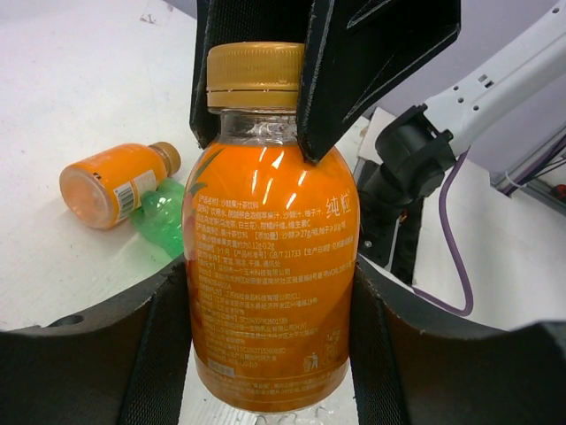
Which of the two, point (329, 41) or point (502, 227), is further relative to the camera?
point (502, 227)

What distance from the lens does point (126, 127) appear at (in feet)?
1.401

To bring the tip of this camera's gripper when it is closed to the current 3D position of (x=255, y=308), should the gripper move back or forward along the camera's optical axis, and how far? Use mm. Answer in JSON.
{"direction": "back", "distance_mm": 46}

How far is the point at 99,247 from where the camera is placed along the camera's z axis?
32.1 cm

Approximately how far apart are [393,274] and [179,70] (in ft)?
1.466

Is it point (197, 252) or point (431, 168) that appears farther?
point (431, 168)

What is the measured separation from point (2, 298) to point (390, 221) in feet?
1.396

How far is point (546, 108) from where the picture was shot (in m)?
0.605

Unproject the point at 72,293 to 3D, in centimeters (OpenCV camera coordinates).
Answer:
(-18.3, 6.6, 28.8)

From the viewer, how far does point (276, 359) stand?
10.6 cm

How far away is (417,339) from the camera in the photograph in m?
0.062

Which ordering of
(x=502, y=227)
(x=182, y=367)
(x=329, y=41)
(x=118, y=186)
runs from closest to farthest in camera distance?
(x=329, y=41), (x=182, y=367), (x=118, y=186), (x=502, y=227)

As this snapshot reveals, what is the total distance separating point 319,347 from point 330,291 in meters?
0.019

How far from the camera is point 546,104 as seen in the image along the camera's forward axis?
0.600m

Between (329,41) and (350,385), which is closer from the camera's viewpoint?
(329,41)

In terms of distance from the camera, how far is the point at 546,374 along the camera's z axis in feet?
0.117

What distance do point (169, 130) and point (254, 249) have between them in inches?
15.88

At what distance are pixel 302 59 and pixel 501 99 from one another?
345mm

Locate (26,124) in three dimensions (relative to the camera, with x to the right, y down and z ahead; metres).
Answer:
(-0.288, -0.100, 0.375)

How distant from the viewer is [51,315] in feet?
0.892

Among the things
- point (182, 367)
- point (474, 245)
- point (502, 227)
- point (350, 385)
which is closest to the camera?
point (182, 367)

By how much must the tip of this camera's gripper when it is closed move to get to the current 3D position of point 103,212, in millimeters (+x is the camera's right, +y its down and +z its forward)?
(-155, -26, 152)

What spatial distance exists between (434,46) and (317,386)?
12.2 cm

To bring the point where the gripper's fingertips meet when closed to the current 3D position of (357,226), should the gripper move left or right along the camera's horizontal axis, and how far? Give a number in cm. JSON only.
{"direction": "right", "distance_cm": 3.2}

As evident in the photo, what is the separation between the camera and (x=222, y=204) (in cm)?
9.8

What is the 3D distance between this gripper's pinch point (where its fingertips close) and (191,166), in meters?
0.314

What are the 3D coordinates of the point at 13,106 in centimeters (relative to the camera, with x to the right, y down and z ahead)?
(-30.9, -12.2, 38.3)
